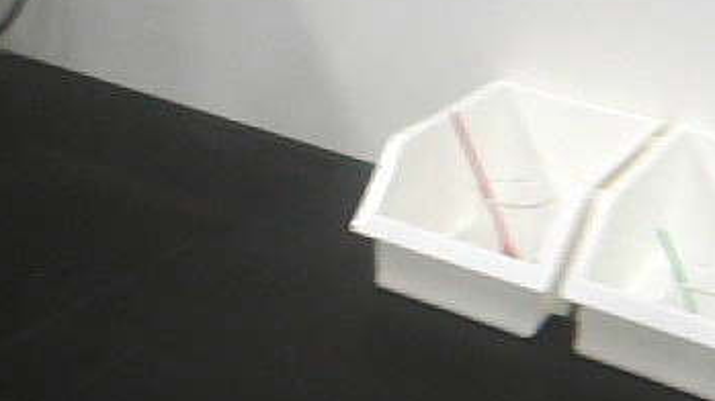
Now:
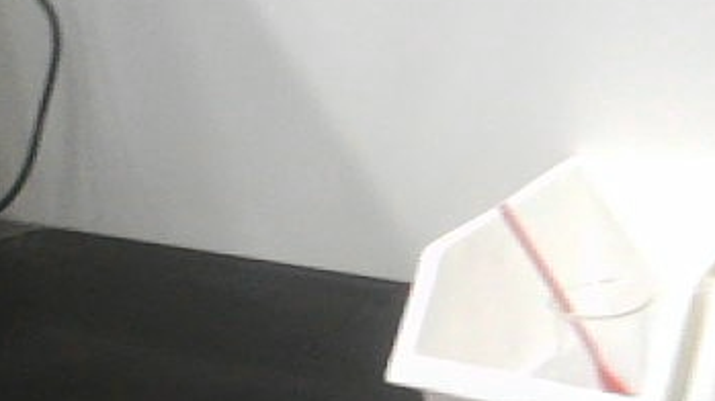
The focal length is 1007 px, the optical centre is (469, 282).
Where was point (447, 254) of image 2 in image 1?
[408, 143]
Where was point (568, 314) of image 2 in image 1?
[488, 199]
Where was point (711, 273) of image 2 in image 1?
[597, 186]
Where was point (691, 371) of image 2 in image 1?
[574, 251]
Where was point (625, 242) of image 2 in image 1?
[532, 151]
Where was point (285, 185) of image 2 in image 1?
[252, 56]
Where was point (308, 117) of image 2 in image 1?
[283, 3]
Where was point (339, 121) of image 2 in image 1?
[310, 12]
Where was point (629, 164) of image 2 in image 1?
[545, 92]
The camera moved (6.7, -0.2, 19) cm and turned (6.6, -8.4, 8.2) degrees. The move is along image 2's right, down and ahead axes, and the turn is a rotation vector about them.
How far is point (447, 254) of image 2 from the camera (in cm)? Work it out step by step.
Same point in image 1: (408, 143)
Lens distortion: small
Corrected for the turn = (408, 143) rotated by (-6.6, 8.4, -8.2) degrees = (545, 259)
Parallax in x = 545 − 447 = 98 px
Pixels from centre = 545 − 469 = 76 px
Depth = (focal length × move right − pixels from centre × move ahead) / parallax = (1007 × 6.7 − 76 × 19) / 98 = (6746.9 − 1444) / 98 = 5302.9 / 98 = 54.1 cm
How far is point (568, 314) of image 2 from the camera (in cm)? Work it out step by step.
Same point in image 1: (488, 199)
Lens distortion: small
Corrected for the turn = (488, 199) rotated by (-6.6, 8.4, -8.2) degrees = (633, 302)
Parallax in x = 633 − 568 = 65 px
Pixels from centre = 633 − 469 = 164 px
Depth = (focal length × move right − pixels from centre × move ahead) / parallax = (1007 × 6.7 − 164 × 19) / 65 = (6746.9 − 3116) / 65 = 3630.9 / 65 = 55.9 cm
